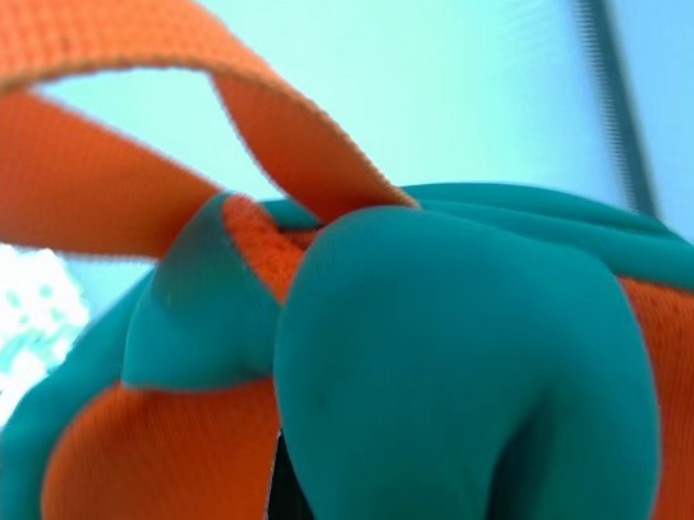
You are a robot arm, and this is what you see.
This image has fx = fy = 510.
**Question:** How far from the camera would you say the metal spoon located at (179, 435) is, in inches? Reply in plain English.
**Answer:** I can't answer that: there isn't a metal spoon in the photo.

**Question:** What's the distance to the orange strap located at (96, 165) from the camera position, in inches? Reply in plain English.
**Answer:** The image puts the orange strap located at (96, 165) at a depth of 3.1 inches.

